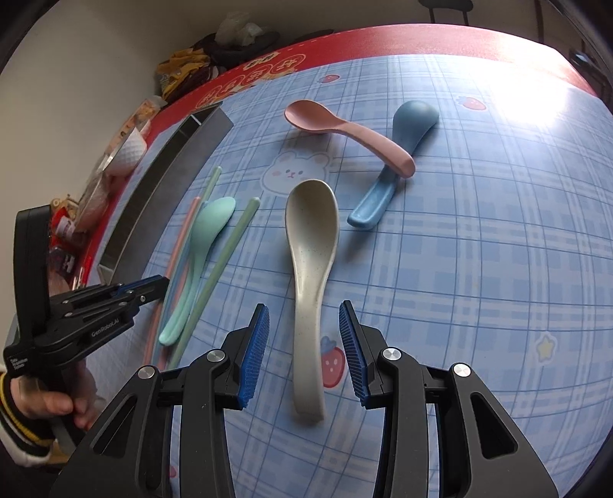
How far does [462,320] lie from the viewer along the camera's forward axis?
102 millimetres

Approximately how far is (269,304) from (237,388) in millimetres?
93

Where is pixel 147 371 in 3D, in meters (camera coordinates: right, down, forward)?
(-0.053, 0.040, 0.061)

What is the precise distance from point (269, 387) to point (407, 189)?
158 millimetres

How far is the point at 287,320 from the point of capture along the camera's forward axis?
146 mm

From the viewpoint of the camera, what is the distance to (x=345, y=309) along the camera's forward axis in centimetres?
10.6

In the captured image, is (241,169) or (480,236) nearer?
(480,236)

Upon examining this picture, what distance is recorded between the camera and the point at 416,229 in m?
0.13

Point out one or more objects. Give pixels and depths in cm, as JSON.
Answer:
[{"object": "blue spoon", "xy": [410, 126], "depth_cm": 14.6}, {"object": "pink spoon", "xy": [345, 130], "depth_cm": 16.2}, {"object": "blue plaid mat", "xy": [478, 268], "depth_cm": 10.7}]

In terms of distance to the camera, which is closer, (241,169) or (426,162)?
(426,162)

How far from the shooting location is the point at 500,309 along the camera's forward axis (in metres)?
0.09

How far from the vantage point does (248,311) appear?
0.527 ft

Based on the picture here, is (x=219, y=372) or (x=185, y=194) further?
(x=185, y=194)

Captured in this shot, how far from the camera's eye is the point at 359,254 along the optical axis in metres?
0.14

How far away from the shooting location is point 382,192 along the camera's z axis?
143mm

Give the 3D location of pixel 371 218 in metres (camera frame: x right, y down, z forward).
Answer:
(0.040, -0.021, 0.133)

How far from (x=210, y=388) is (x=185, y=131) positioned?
373 mm

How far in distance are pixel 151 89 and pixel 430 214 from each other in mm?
1234
